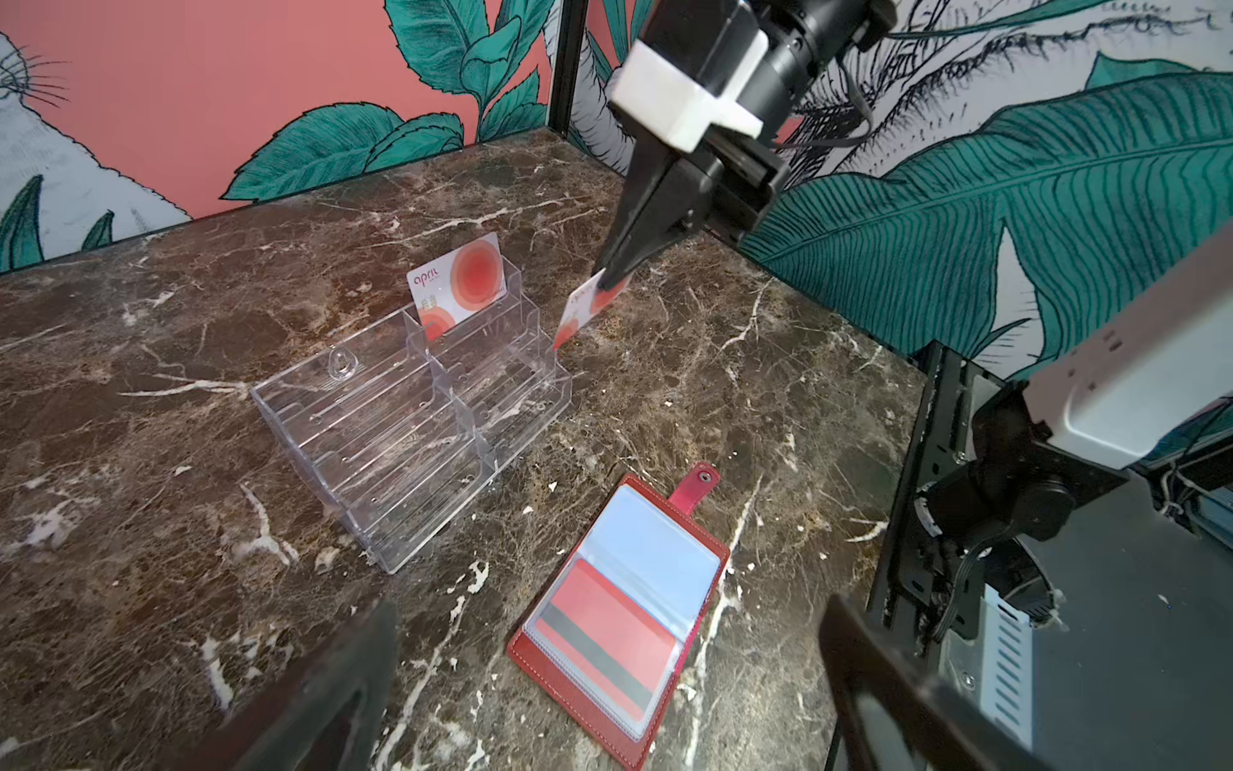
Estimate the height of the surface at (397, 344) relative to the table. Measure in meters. 0.078 meters.
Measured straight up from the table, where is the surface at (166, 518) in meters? 0.000 meters.
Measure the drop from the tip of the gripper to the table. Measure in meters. 0.229 meters.
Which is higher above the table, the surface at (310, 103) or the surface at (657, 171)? The surface at (657, 171).
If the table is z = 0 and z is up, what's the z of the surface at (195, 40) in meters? 0.131 meters.
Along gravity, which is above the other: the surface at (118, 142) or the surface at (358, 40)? The surface at (358, 40).
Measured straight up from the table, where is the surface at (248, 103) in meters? 0.077 meters.
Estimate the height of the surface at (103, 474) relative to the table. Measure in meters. 0.000 meters.
